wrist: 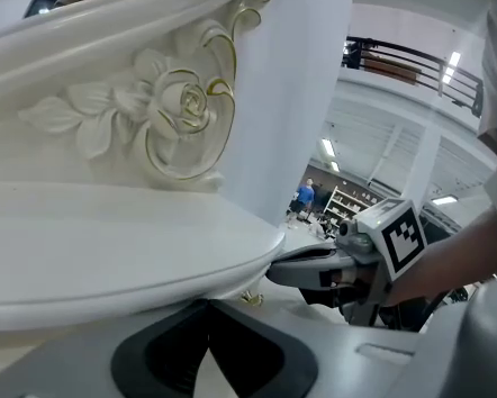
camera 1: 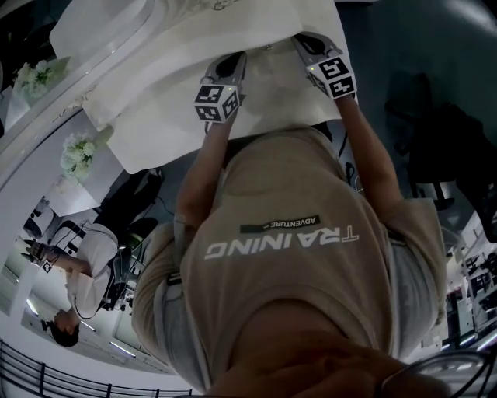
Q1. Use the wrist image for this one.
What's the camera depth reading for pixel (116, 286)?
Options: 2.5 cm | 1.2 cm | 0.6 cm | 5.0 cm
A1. 5.0 cm

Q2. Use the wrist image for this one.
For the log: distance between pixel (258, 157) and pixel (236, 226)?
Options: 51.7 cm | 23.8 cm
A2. 23.8 cm

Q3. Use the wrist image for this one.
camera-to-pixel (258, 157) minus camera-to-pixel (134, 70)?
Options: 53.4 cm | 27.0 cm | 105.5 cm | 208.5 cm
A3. 27.0 cm

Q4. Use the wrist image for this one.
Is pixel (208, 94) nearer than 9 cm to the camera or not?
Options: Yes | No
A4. No

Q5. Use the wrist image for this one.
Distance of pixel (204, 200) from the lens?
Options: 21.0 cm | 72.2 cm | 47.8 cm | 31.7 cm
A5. 21.0 cm

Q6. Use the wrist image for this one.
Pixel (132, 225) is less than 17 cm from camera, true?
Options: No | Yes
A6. Yes

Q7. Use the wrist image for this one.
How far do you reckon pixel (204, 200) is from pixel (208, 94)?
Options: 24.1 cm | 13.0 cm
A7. 13.0 cm

